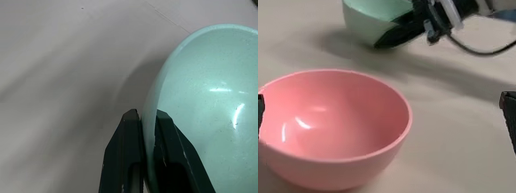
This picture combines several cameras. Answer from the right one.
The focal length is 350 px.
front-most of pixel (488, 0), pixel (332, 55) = pixel (488, 0)
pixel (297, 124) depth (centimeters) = 32.3
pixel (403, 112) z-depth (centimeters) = 30.4
